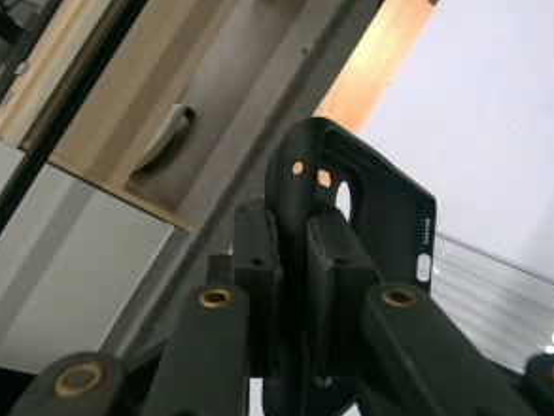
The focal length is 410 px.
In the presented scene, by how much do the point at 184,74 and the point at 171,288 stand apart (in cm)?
77.9

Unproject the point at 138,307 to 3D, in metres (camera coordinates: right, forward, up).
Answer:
(-0.530, 1.527, -0.379)

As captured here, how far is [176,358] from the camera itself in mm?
58

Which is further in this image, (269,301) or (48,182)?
(48,182)

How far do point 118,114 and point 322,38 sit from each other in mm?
826

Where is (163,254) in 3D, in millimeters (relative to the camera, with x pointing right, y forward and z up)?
(-435, 1536, -177)

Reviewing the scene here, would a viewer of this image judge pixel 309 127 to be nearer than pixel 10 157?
Yes

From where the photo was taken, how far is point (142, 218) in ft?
4.741

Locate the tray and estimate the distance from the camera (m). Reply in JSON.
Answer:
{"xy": [503, 294], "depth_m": 0.308}

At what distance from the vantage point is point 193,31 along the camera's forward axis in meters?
1.367

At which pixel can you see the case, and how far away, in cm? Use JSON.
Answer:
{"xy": [371, 201], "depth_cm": 16.0}

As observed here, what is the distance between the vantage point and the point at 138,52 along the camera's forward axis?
4.173ft

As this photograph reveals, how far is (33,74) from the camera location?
1.114 metres

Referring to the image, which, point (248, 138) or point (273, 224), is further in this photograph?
point (248, 138)

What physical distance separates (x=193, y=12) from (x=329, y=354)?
4.797 feet

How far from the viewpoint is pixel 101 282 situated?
4.635ft

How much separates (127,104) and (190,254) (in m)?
0.584

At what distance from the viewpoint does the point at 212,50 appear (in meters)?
2.091

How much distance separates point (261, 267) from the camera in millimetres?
78
